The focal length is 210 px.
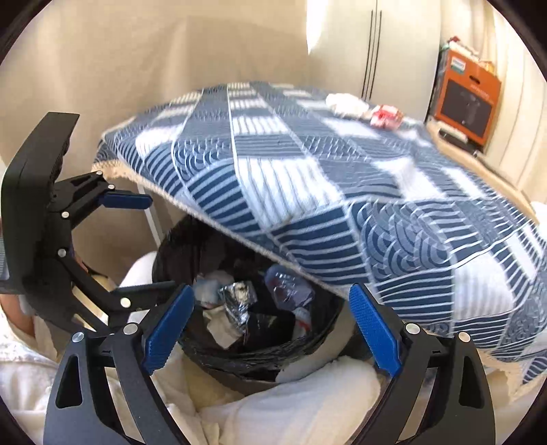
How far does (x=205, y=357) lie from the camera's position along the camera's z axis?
17.3 cm

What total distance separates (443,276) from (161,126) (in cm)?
41.1

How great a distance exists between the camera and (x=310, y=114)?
32.6 cm

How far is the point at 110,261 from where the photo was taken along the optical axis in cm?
55.2

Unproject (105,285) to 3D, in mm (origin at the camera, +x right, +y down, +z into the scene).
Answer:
(-469, 163, 457)

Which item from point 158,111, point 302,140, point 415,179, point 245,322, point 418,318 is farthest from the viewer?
point 158,111

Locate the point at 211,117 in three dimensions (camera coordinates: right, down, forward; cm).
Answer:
(-9.2, -18.2, 30.2)

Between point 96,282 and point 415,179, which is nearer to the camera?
point 96,282

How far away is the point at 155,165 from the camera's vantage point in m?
0.234

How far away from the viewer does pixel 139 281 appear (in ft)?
1.191

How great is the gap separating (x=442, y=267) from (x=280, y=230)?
139mm

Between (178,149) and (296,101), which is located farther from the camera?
(296,101)

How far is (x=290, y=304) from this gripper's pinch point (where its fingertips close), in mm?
209

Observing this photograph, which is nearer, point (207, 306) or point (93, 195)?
point (93, 195)

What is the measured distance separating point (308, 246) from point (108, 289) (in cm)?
58.1

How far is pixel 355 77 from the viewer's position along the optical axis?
3.875 feet

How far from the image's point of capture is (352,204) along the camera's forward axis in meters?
0.146

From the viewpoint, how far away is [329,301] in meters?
0.222

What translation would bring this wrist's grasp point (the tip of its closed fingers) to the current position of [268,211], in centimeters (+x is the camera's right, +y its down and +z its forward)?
(-0.1, -5.1, 4.6)

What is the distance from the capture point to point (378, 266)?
0.145 meters

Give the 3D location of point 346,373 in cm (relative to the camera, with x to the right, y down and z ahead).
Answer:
(14.2, 26.3, 29.6)

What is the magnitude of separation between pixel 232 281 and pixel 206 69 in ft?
1.933

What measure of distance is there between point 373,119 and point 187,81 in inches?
19.06

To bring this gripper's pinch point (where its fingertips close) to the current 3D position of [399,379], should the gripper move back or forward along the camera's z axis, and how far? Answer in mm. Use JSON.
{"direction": "back", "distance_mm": 87}

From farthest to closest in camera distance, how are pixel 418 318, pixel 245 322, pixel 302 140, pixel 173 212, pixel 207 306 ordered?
pixel 173 212 → pixel 207 306 → pixel 245 322 → pixel 302 140 → pixel 418 318

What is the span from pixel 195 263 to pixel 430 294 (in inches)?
12.64

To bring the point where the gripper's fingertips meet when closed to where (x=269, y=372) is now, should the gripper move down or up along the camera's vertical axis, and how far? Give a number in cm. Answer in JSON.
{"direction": "down", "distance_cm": 10.6}
